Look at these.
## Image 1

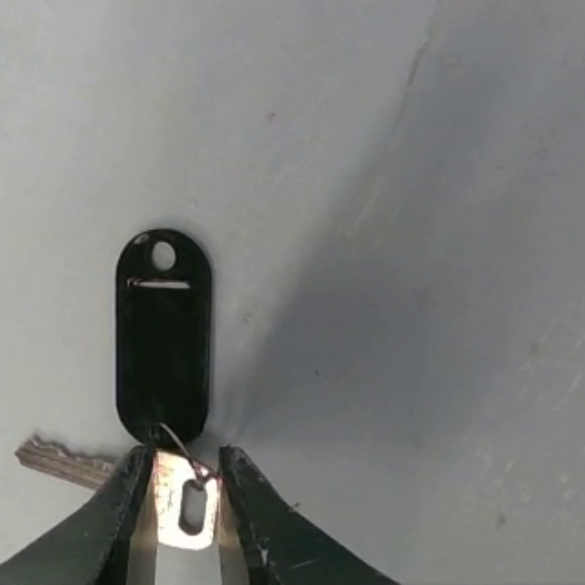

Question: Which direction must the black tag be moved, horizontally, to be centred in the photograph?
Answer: right

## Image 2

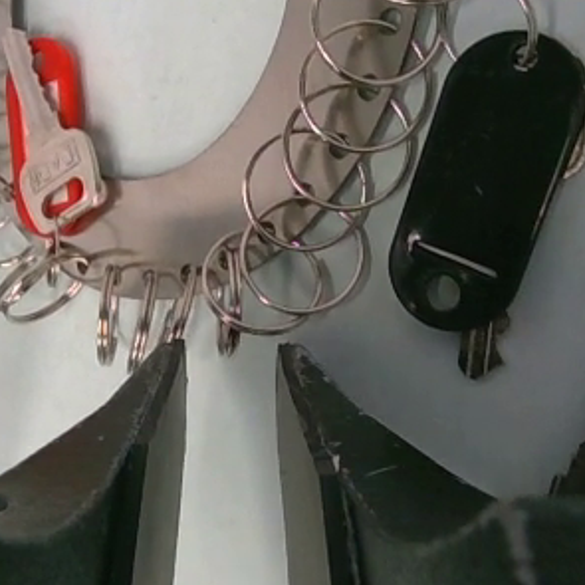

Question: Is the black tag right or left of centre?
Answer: right

